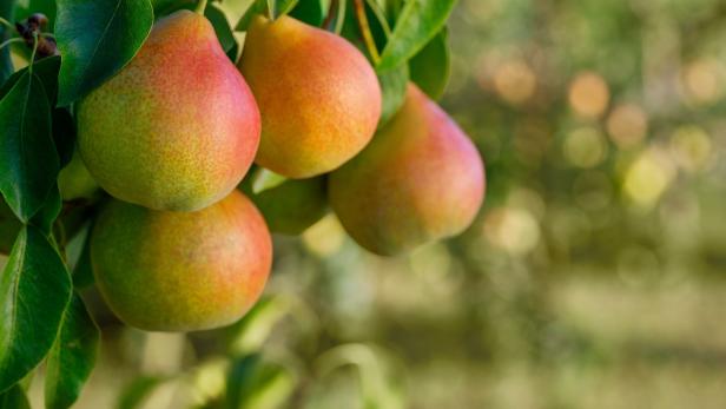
- Under 2000 mm from the camera, pixel (160, 132)?
1: Yes
2: No
- 1
- The ripe pear @ (172, 121) is how far from the camera?
1: 478 mm
2: 674 mm
- 2
- camera to the green leaf @ (433, 66) distance pls
1: 440 mm
2: 859 mm
3: 225 mm
4: 1676 mm
- 2
- How far apart are the ripe pear @ (172, 121) and the green leaf @ (433, 66) in real space, point to point?
1: 404 mm
2: 221 mm
3: 120 mm
- 2
